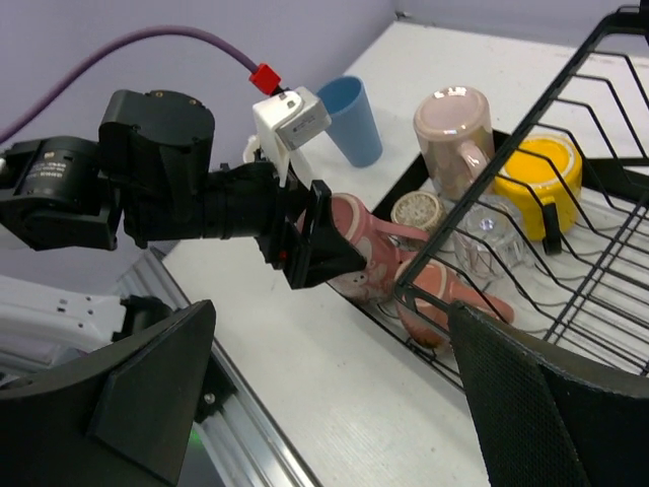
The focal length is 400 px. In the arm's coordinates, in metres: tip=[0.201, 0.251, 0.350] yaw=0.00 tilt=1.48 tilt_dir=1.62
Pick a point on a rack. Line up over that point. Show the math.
Rack: pixel (578, 294)
Spot straight below the gripper: (470, 436)
Offset right in the picture ≈ 0.133 m
Offset up in the picture ≈ 0.117 m
Picture right, in the arm's axes = (cos(yaw), sin(yaw)) = (cos(0.00), sin(0.00)) = (1.000, 0.000)
Picture up, in the arm's axes = (-sin(yaw), cos(yaw)) = (0.000, 1.000)
Move = offset right × picture right + offset up × picture up = 0.133 × (1.000, 0.000) + 0.117 × (0.000, 1.000) = (0.133, 0.117) m
Goal = tip + move = (0.201, 0.251) + (0.133, 0.117) = (0.334, 0.368) m
Distance to move = √(0.133² + 0.117²) = 0.177 m
Already lined up (within 0.02 m)? 0.177 ≥ 0.02, so no
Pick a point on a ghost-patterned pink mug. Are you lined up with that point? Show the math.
Ghost-patterned pink mug: pixel (368, 232)
Spot straight below the gripper: (470, 436)
Offset right in the picture ≈ -0.045 m
Offset up in the picture ≈ 0.169 m
Picture right, in the arm's axes = (cos(yaw), sin(yaw)) = (cos(0.00), sin(0.00)) = (1.000, 0.000)
Picture up, in the arm's axes = (-sin(yaw), cos(yaw)) = (0.000, 1.000)
Move = offset right × picture right + offset up × picture up = -0.045 × (1.000, 0.000) + 0.169 × (0.000, 1.000) = (-0.045, 0.169) m
Goal = tip + move = (0.201, 0.251) + (-0.045, 0.169) = (0.156, 0.420) m
Distance to move = √((-0.045)² + 0.169²) = 0.175 m
Lined up (within 0.02 m)? 0.175 ≥ 0.02, so no
